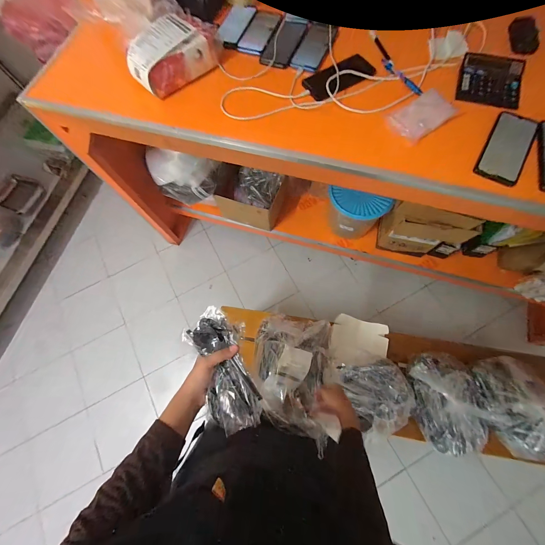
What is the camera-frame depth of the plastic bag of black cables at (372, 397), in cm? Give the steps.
Edge pixels: (363, 364), (395, 433)
Real size parallel to the image plane ≈ 21.0 cm
Size in pixels = √((395 - 363)² + (433 - 364)²) = 76 px
Focal length ≈ 250 px
Distance = focal length · real size / size in pixels = 250 · 21.0 / 76 = 69.1 cm
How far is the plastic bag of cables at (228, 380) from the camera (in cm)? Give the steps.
Edge pixels: (206, 308), (243, 429)
Real size parallel to the image plane ≈ 20.5 cm
Size in pixels = √((243 - 206)² + (429 - 308)²) = 127 px
Distance = focal length · real size / size in pixels = 250 · 20.5 / 127 = 40.4 cm
